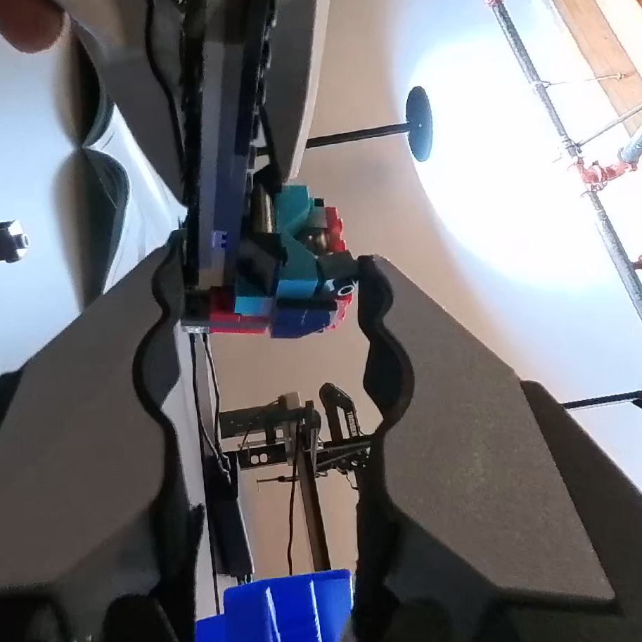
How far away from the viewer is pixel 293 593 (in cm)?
34.5

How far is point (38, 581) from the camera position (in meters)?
0.061

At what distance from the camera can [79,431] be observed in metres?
0.080

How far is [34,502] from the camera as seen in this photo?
0.069 metres

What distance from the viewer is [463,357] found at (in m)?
0.101

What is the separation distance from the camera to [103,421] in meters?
0.082
